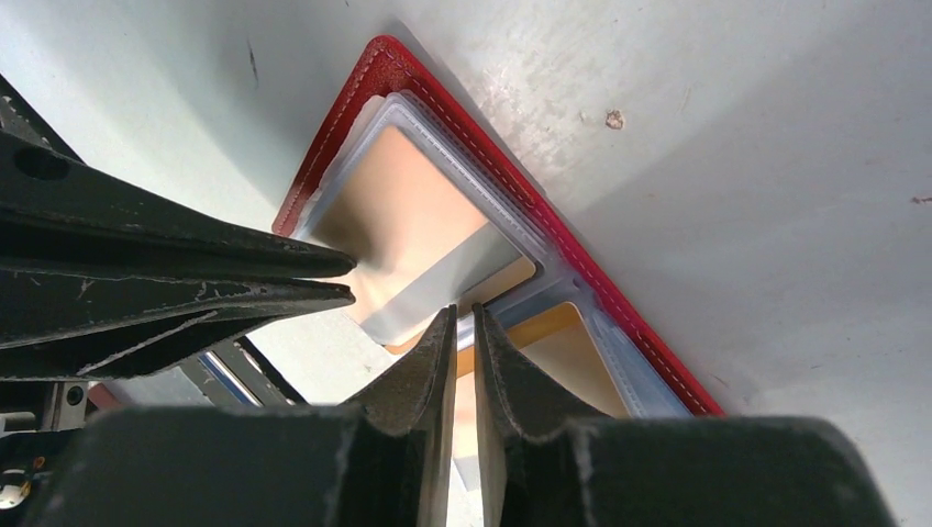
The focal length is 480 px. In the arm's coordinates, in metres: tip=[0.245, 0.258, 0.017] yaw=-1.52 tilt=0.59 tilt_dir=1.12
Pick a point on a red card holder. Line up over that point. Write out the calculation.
Red card holder: pixel (389, 71)
Going straight down, the gripper lands at: (478, 302)
Gap right in the image ≈ -0.026 m
Gap up in the image ≈ 0.069 m
Image right, in the arm's axes = (cos(yaw), sin(yaw)) = (cos(-1.52), sin(-1.52)) = (0.051, -0.999)
Image up, in the arm's axes = (-sin(yaw), cos(yaw)) = (0.999, 0.051)
Move = gap right × image right + gap up × image up = -0.026 × (0.051, -0.999) + 0.069 × (0.999, 0.051) = (0.068, 0.029) m
Goal = tip + move = (0.245, 0.258) + (0.068, 0.029) = (0.313, 0.287) m
Length of the move = √(0.068² + 0.029²) = 0.074 m
Already lined up (within 0.02 m)? 0.074 ≥ 0.02, so no
